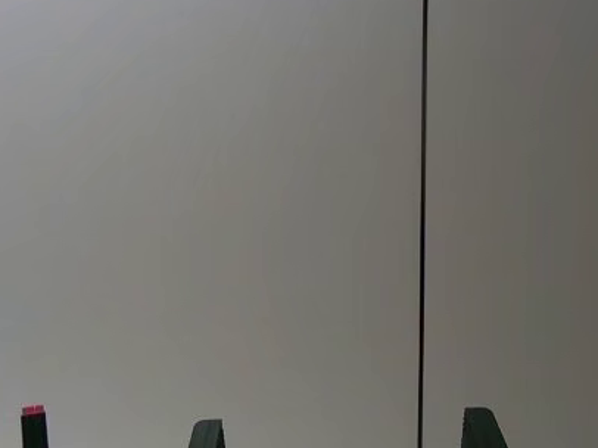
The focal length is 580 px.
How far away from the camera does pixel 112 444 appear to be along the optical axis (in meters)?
0.57

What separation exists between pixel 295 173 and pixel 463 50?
0.569ft

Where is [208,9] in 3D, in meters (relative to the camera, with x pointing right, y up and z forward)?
(-0.077, 0.183, 0.514)

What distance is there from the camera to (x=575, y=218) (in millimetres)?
477

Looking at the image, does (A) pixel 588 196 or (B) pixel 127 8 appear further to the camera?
(B) pixel 127 8

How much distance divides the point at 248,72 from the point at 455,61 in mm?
176

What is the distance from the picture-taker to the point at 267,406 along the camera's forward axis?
1.770 feet

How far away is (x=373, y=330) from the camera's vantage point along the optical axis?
516mm

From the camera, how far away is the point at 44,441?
1.098ft

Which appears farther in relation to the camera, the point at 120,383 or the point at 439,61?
the point at 120,383

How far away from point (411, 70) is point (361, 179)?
10.0cm

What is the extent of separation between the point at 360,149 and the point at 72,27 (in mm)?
277

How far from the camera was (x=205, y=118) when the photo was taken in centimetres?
52.4

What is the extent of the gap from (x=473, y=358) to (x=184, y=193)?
11.76 inches

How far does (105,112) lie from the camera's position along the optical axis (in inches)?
21.20

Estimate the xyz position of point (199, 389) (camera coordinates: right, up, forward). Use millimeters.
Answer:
(-94, -158, 550)

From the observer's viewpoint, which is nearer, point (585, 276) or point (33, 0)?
point (585, 276)

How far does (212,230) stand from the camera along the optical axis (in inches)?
21.00

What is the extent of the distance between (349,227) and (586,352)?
9.20 inches

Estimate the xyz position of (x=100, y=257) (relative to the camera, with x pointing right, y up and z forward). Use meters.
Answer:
(-0.185, -0.032, 0.553)

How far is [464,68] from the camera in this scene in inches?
18.95
